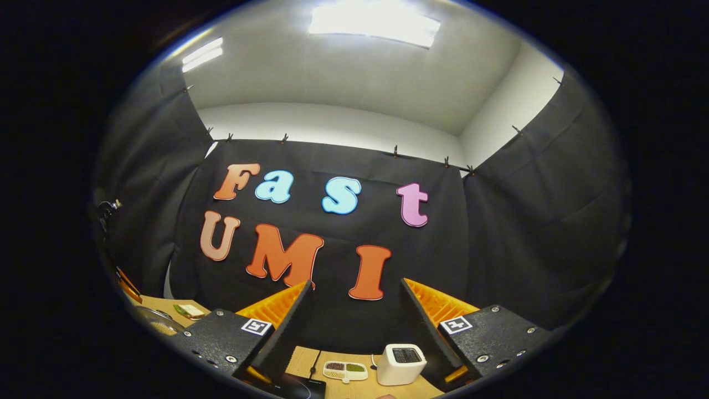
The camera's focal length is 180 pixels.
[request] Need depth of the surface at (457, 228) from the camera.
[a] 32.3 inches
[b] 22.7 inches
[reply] a
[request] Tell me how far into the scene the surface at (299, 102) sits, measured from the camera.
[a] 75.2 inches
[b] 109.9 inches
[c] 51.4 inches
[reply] a
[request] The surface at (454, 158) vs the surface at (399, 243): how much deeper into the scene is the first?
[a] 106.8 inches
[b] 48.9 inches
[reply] b
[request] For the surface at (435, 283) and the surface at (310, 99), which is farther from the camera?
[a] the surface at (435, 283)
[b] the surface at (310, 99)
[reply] b
